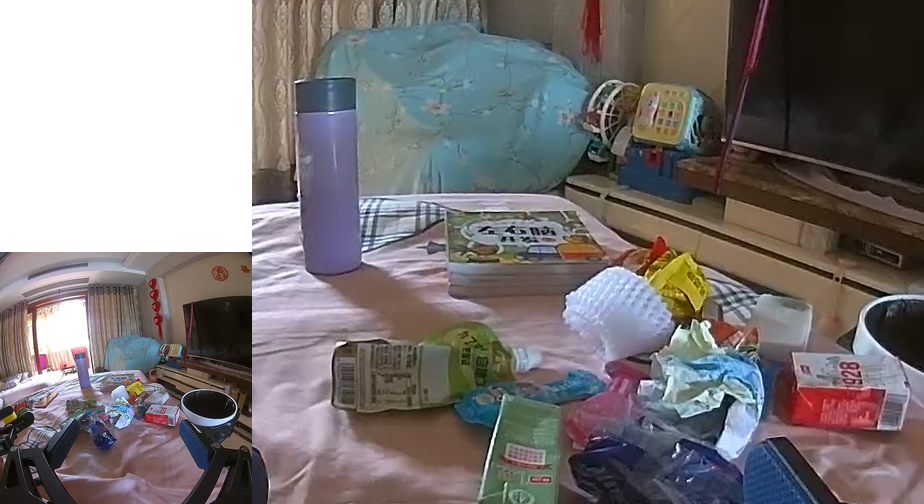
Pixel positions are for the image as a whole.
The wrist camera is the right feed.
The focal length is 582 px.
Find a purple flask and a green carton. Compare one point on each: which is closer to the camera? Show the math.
Purple flask: at (328, 180), depth: about 54.1 cm
Green carton: at (516, 488), depth: about 22.8 cm
Comparison: 22.8 < 54.1
Closer: green carton
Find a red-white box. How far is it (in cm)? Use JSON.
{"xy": [839, 392], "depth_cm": 32.4}
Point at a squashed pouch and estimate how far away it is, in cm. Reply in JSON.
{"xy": [420, 373], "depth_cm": 36.7}
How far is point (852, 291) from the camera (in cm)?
112.7
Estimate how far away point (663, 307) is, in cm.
40.8
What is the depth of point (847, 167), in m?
1.288
